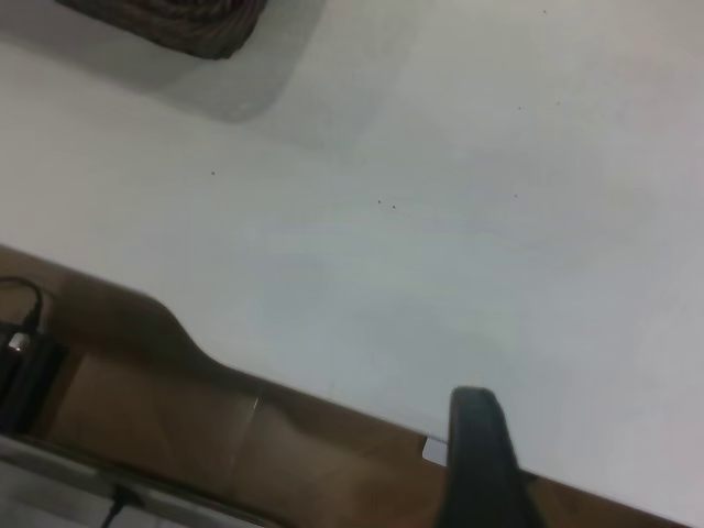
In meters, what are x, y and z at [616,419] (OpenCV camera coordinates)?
(0.159, 0.088, 0.397)

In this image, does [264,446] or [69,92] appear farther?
[264,446]

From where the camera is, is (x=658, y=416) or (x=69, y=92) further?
(x=69, y=92)

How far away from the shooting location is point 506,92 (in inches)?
17.52

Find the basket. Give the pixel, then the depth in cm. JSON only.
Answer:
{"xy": [177, 21], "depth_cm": 34.4}

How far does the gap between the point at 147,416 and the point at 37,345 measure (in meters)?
0.241

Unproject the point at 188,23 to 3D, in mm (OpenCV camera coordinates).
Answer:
(-80, -126, 345)

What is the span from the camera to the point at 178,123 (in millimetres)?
435

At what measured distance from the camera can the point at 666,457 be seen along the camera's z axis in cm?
39.2

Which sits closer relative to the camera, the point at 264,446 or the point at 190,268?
the point at 190,268

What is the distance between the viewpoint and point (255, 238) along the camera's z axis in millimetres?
418

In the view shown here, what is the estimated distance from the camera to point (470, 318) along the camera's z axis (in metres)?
0.409

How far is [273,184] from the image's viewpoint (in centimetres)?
42.6

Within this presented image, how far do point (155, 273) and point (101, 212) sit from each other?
5.2 centimetres

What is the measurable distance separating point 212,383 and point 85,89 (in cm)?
94.3

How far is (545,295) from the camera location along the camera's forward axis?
413 mm

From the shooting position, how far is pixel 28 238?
16.34 inches
